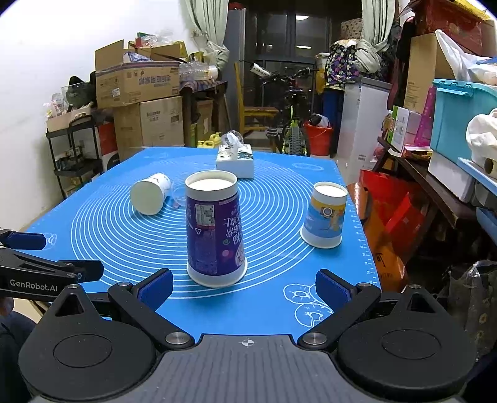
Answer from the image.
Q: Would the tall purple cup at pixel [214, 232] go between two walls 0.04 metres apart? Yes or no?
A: no
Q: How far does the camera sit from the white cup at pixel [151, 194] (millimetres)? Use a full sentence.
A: The white cup at pixel [151, 194] sits 391 millimetres from the camera.
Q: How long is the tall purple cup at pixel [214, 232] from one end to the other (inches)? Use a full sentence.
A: In real life, the tall purple cup at pixel [214, 232] is about 5.5 inches long.
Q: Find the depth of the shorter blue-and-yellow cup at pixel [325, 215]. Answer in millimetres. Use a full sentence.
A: The depth of the shorter blue-and-yellow cup at pixel [325, 215] is 319 millimetres.
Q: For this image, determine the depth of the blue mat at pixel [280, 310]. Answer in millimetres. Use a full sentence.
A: From the lens, the blue mat at pixel [280, 310] is about 247 millimetres away.
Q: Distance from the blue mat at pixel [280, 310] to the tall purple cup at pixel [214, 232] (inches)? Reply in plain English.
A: Straight-line distance, the tall purple cup at pixel [214, 232] to the blue mat at pixel [280, 310]: 4.5 inches.
